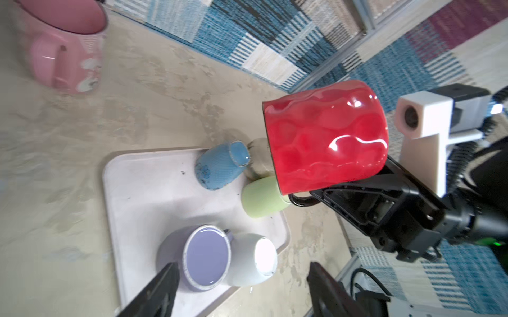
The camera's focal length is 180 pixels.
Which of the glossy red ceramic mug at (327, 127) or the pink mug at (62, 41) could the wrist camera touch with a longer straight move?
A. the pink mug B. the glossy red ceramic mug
A
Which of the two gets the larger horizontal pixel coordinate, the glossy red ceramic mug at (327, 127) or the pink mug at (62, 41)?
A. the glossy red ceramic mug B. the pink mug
A
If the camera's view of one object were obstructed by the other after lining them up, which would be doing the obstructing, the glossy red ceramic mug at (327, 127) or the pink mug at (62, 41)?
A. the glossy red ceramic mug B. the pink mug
A
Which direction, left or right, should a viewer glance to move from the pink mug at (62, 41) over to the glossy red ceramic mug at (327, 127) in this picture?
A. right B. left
A
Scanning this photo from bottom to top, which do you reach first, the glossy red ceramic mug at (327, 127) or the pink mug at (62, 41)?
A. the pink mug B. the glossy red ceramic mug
B
